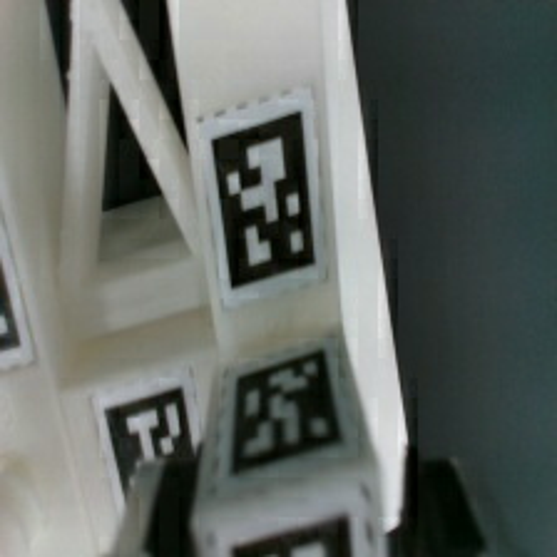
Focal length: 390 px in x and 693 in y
Query: Along the viewing direction, how far away is the spot at <369, 319>?
Result: ~17.0 cm.
Query: what is distance of the tag seen at <264, 200> to the camera
Result: ~9.3 cm.
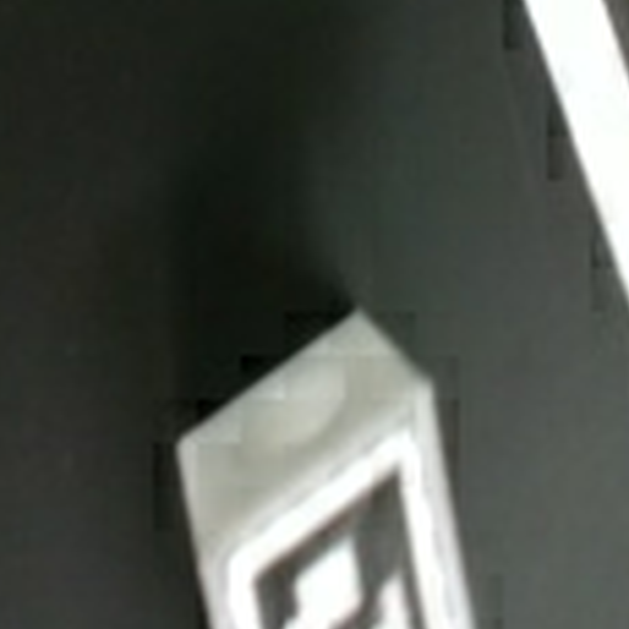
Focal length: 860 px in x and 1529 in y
Query: Along the viewing direction, how far away is the spot at <445, 298>?
Result: ~13.9 cm.
Query: what is distance of the spot at <144, 8> to the camera
Result: ~12.3 cm.
